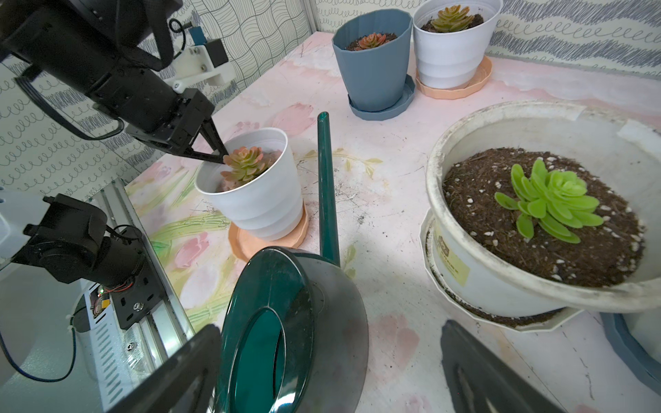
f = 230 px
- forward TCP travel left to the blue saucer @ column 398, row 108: 406 mm
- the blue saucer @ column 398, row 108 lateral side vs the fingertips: right
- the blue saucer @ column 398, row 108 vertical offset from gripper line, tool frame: 40 mm up
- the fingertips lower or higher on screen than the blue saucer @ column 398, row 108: lower
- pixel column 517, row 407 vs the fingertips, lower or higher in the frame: lower
